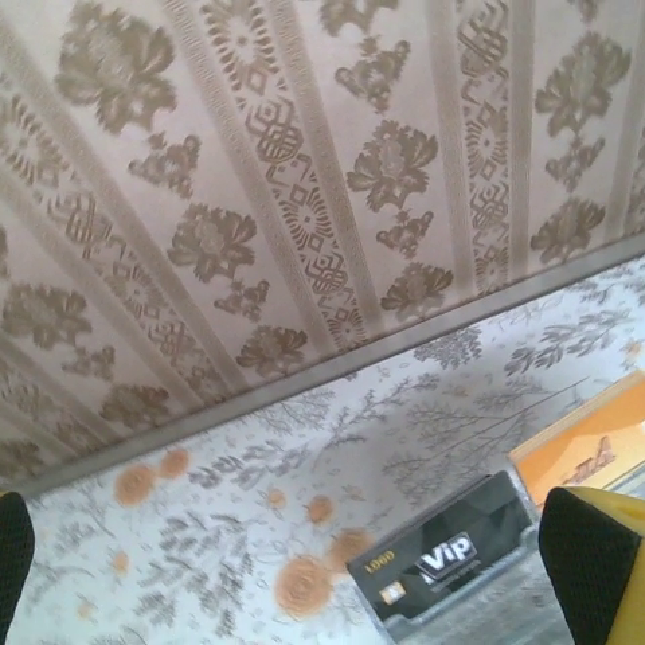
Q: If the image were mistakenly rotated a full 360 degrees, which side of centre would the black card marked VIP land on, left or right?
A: Right.
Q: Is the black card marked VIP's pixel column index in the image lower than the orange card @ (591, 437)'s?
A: Yes.
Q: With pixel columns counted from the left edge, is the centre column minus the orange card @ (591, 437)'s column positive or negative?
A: Negative.
